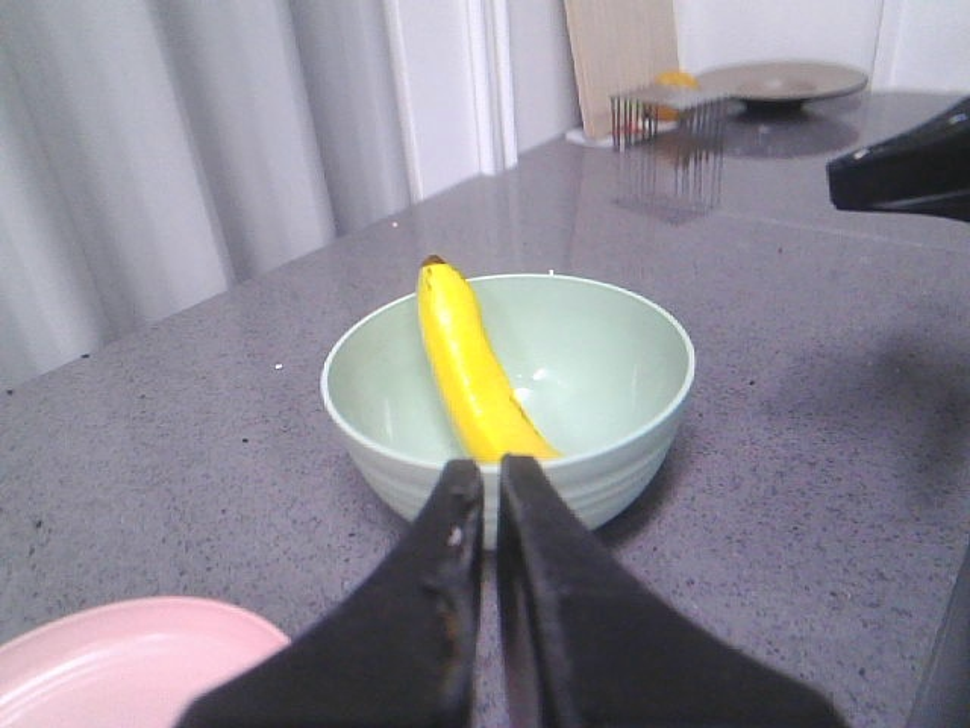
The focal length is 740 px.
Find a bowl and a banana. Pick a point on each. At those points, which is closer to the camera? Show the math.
Bowl: at (597, 363), depth ~ 45.8 cm
Banana: at (493, 425), depth ~ 39.6 cm
Compare the depths: 39.6 < 45.8
Answer: banana
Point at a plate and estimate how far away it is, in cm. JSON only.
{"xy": [123, 663], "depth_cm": 34.6}
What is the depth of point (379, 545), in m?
0.410
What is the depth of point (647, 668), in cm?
5.9
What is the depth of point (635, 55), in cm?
108.5
